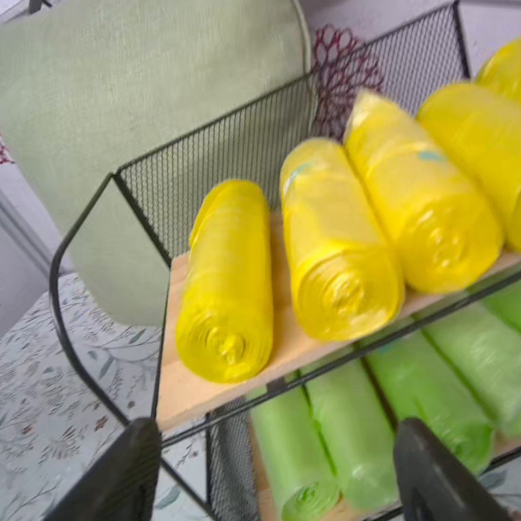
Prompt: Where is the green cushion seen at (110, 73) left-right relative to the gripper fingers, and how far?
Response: 153 mm left

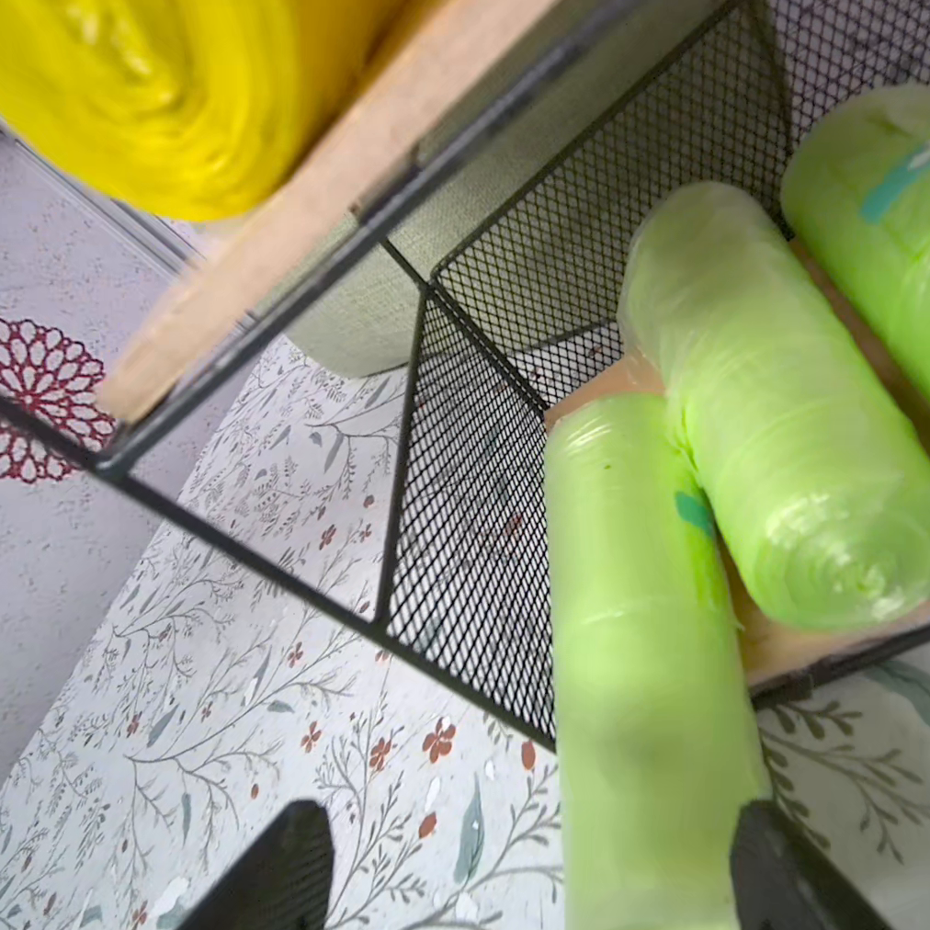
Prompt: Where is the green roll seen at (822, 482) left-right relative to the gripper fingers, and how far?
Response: 58 mm right

